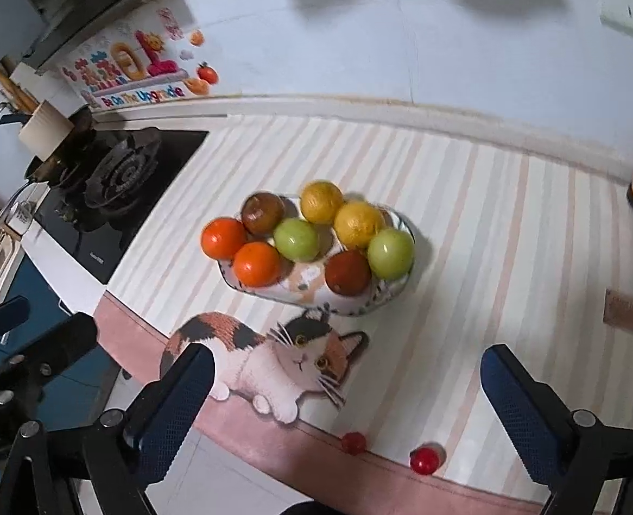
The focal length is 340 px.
Operator: From the camera's viewpoint, is the spot at pixel <432, 491> closer in than the spot at pixel <244, 39>? Yes or no?
Robot: yes
Operator: What's the camera's distance to the spot at pixel <364, 290>? Spell it out.
Robot: three hundred eighty-seven millimetres
Operator: distance from camera to the spot at pixel <152, 213>? Spell it out.
Robot: six hundred twenty-four millimetres
Operator: Estimate the distance from the camera to the spot at pixel <586, 284>. Spell it out.
Robot: three hundred twenty-six millimetres
